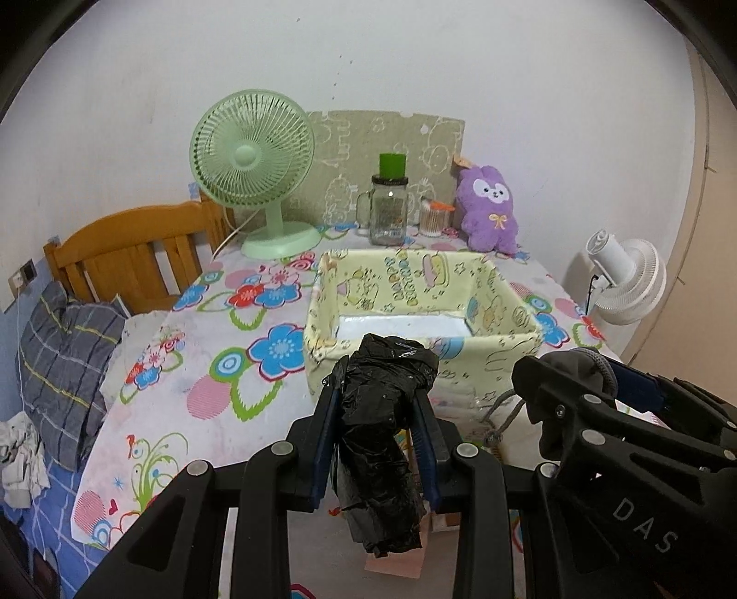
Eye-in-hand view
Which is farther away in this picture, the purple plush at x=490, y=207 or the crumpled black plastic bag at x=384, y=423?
The purple plush sits farther back.

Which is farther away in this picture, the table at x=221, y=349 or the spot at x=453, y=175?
The spot at x=453, y=175 sits farther back.

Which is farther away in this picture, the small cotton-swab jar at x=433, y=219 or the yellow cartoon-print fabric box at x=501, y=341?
The small cotton-swab jar sits farther back.

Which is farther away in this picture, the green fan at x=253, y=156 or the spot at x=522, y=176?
The spot at x=522, y=176 sits farther back.

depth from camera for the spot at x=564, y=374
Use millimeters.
It's 92 mm away.

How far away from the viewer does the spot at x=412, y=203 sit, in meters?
Close to 0.654 m.

